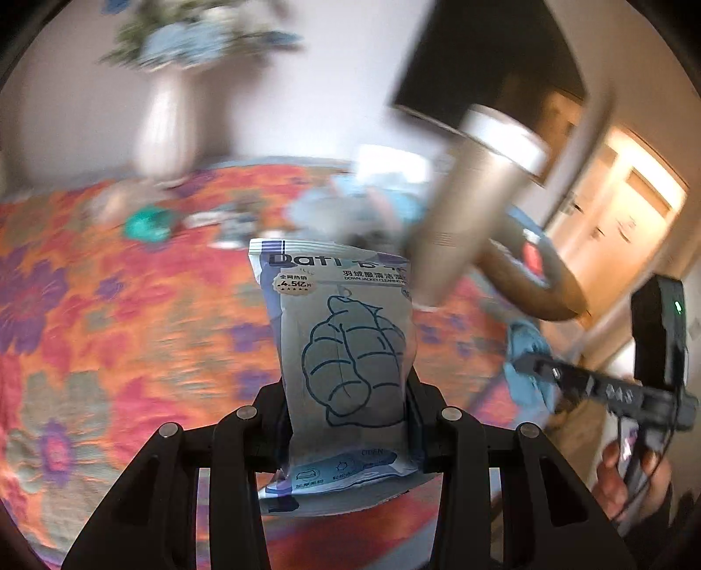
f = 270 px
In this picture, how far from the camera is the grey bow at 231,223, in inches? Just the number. 9.8
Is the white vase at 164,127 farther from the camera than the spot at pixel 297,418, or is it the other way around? white vase at 164,127
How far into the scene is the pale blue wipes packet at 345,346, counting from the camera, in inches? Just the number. 3.5
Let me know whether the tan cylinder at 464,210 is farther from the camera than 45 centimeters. no
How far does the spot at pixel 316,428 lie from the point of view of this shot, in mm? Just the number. 75
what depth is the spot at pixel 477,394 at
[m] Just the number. 0.217
